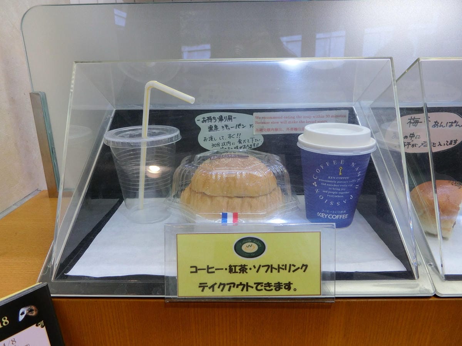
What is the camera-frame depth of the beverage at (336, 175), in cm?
37.9
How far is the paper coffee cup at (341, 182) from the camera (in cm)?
37.9
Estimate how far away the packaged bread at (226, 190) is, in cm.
38.7
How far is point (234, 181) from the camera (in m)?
0.352
